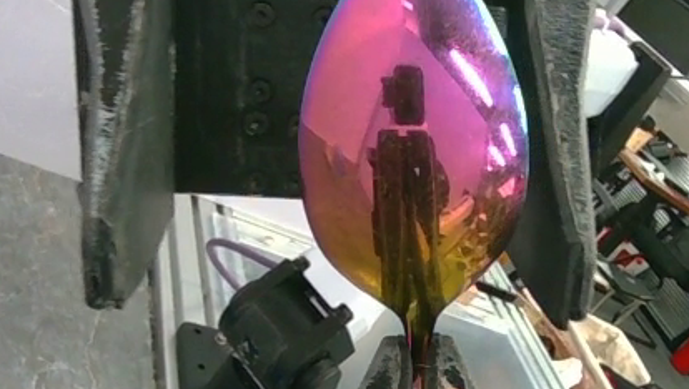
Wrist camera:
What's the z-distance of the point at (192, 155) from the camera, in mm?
~185 mm

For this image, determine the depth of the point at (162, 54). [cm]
~14.8 cm

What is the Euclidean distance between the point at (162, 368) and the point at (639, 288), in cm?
~342.4 cm

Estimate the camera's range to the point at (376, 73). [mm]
~111 mm

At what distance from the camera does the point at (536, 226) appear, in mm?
~131 mm

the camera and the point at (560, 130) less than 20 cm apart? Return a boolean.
True

